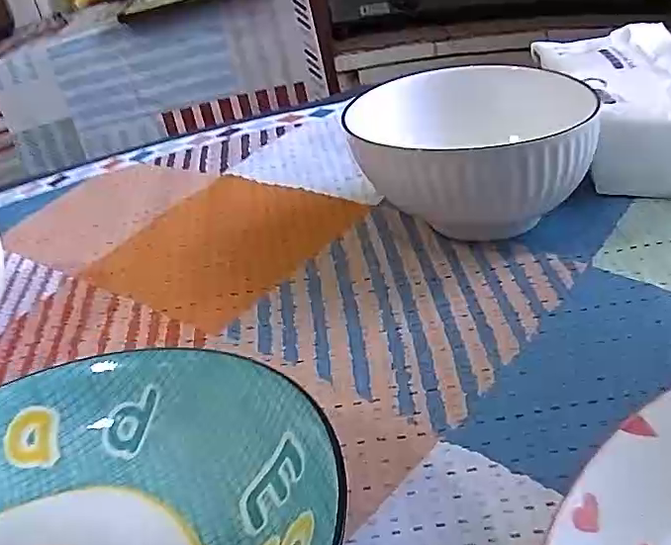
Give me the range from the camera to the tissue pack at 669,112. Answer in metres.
About 0.34 m

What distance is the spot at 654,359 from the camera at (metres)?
About 0.25 m

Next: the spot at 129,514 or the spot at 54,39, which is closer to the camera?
The spot at 129,514

